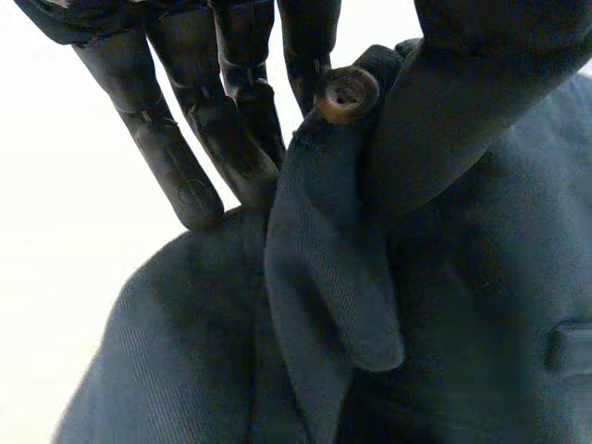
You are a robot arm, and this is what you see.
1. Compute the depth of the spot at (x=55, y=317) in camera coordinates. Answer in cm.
47.5 cm.
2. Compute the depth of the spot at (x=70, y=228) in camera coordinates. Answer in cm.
49.8 cm.
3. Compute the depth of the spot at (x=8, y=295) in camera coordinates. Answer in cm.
46.1 cm.
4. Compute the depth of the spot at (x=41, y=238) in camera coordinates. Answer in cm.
48.4 cm.
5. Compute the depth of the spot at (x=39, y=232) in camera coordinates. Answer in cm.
48.5 cm.
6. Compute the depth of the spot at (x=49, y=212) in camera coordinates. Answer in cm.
49.3 cm.
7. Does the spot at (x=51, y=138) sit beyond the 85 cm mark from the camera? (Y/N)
N.
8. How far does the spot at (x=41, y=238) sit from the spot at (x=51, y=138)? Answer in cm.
14.3 cm.
